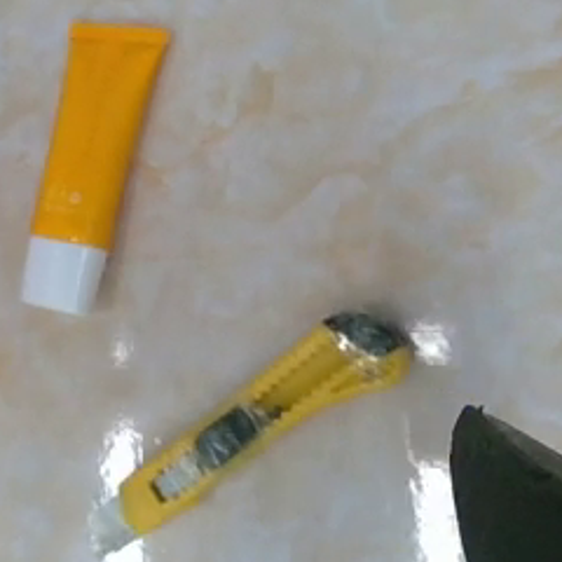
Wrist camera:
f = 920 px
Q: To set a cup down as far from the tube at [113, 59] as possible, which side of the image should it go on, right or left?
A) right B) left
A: A
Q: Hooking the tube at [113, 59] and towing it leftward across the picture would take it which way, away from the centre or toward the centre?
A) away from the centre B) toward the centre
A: A
